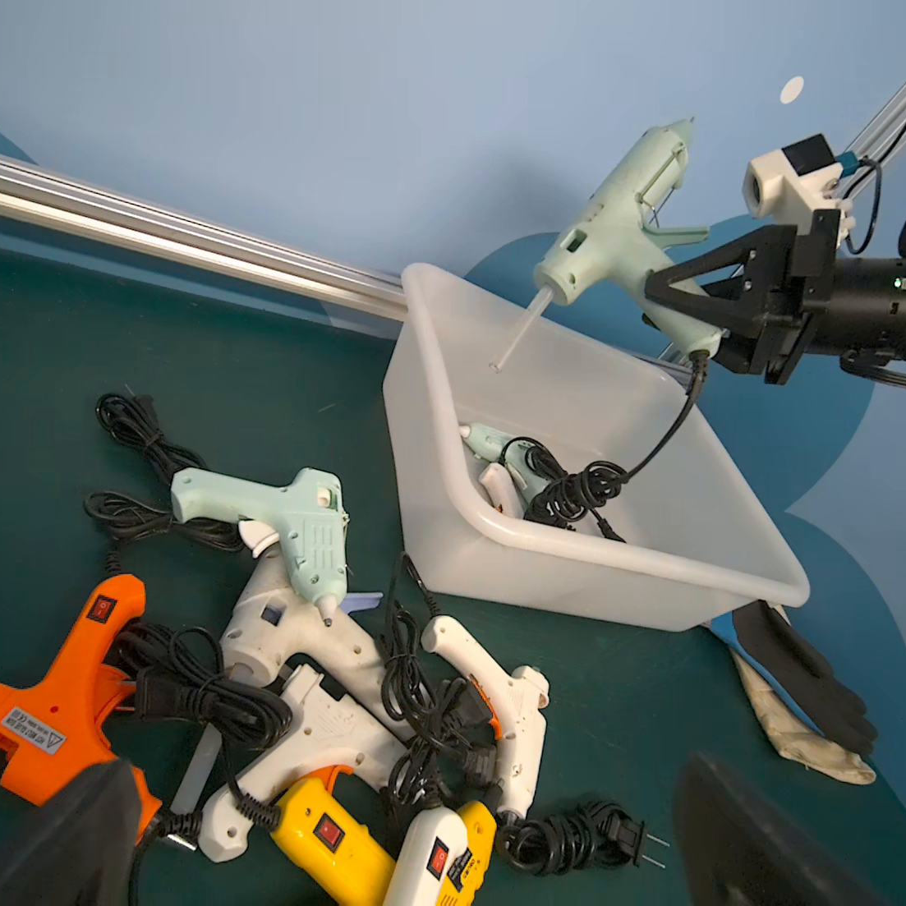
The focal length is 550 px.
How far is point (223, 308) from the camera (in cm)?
51.8
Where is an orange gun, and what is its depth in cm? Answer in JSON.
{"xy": [42, 723], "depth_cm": 25.2}
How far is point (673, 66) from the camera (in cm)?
51.7
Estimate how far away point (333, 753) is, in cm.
30.4
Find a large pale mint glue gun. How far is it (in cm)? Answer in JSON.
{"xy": [294, 513], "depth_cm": 34.3}
